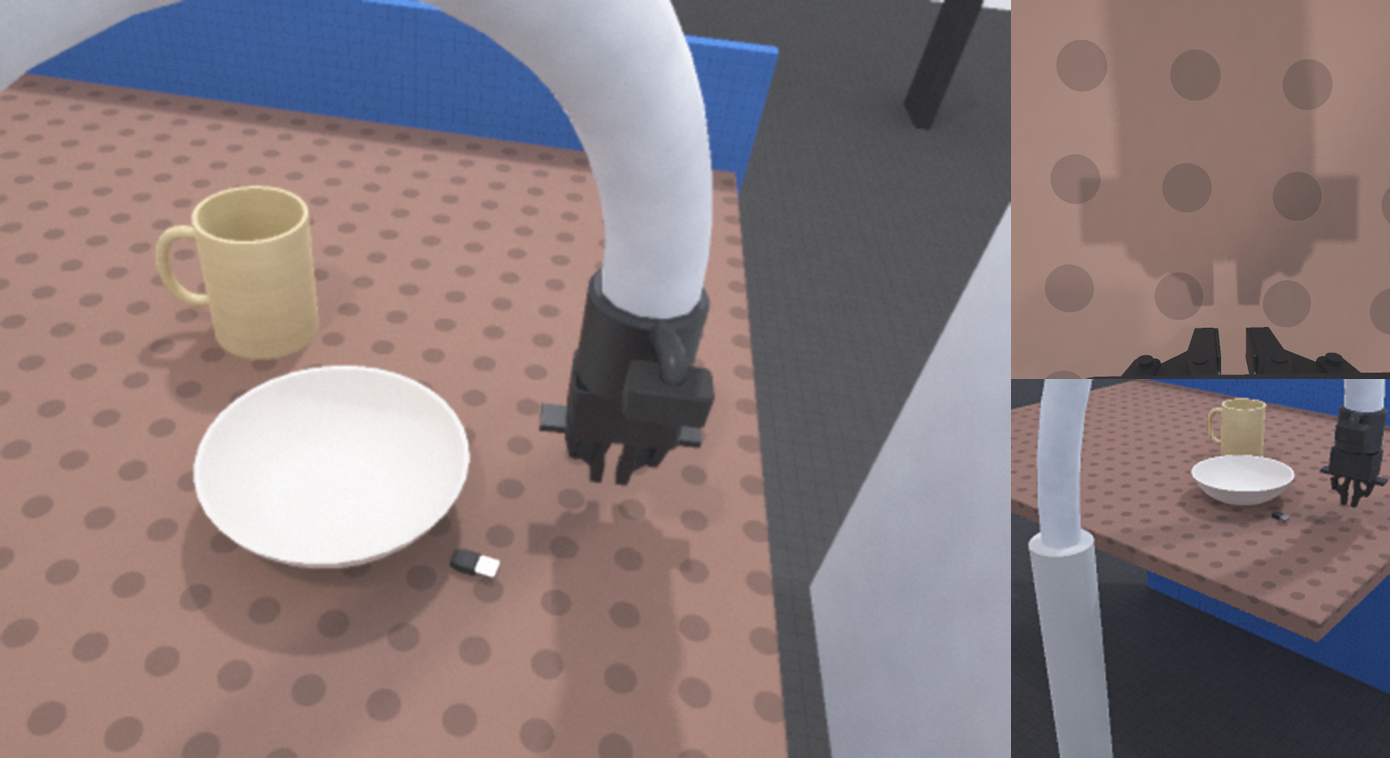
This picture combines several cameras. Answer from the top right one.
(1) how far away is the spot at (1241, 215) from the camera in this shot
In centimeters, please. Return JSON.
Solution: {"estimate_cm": 14.0}
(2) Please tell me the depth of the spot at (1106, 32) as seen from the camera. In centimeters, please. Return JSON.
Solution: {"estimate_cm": 13.6}
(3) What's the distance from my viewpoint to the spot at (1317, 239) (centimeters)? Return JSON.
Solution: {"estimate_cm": 14.1}
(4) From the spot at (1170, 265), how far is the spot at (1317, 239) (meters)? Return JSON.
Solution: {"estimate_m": 0.059}
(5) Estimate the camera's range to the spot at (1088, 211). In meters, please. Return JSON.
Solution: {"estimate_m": 0.140}
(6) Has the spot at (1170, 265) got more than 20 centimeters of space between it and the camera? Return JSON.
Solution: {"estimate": false}
